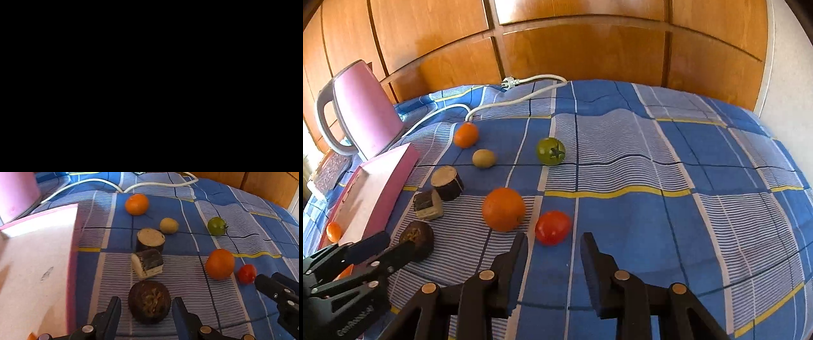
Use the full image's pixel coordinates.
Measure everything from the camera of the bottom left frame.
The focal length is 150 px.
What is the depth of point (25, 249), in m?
0.181
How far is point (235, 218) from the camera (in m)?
0.276
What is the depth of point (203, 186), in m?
0.351
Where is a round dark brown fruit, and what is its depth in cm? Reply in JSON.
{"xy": [149, 301], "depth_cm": 12.9}
